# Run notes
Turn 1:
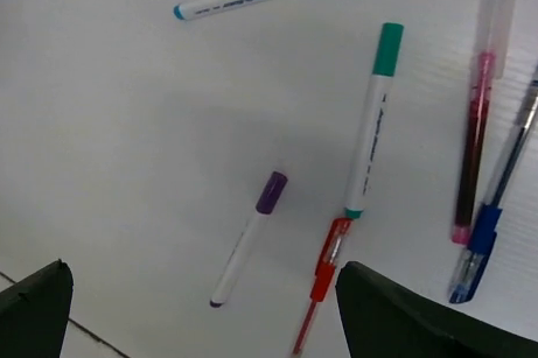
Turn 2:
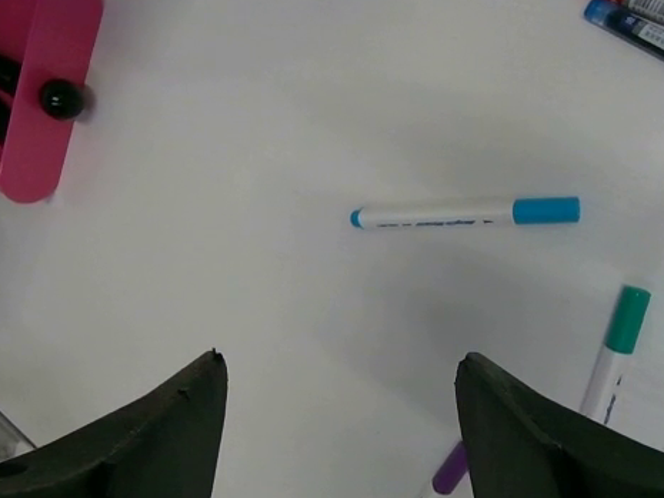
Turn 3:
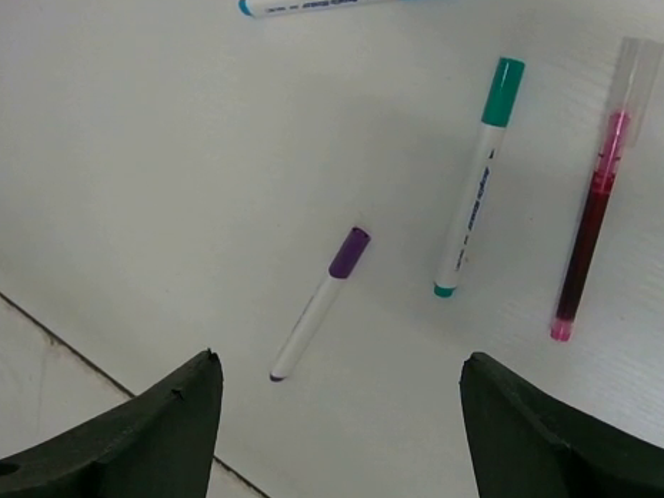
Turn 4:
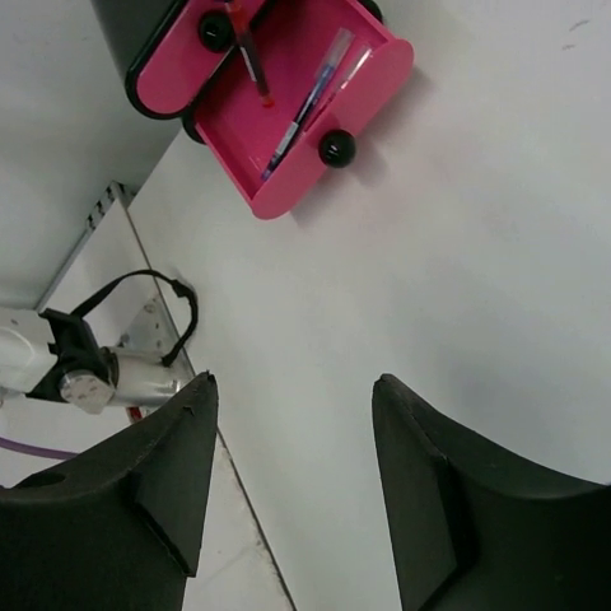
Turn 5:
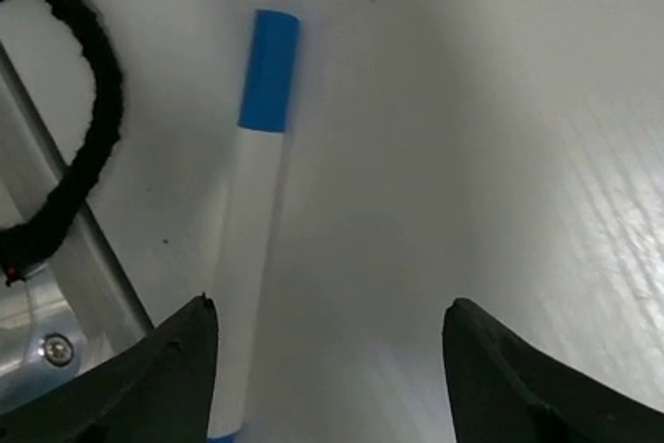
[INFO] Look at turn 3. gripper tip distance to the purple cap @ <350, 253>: 7.0 in
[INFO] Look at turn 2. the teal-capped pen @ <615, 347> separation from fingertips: 6.7 in
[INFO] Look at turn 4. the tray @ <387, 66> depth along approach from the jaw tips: 11.7 in
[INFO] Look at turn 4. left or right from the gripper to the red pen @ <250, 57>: left
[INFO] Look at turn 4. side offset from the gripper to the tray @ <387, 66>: 2.6 in right
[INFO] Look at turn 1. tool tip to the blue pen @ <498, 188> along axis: 3.8 in
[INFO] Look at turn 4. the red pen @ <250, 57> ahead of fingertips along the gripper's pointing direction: 13.7 in
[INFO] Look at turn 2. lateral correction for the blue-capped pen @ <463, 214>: 2.5 in right
